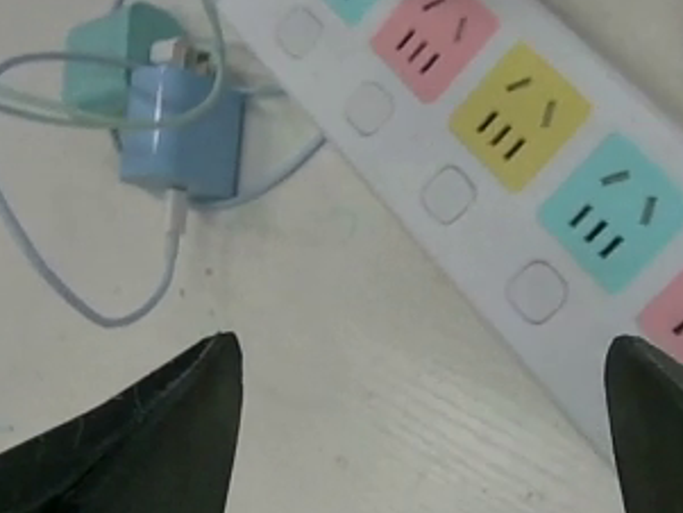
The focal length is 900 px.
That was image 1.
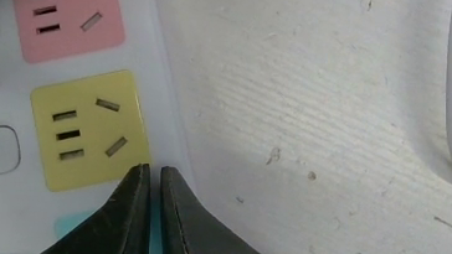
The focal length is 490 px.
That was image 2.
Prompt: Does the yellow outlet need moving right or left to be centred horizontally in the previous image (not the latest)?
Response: left

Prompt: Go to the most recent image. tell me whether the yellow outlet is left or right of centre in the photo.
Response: left

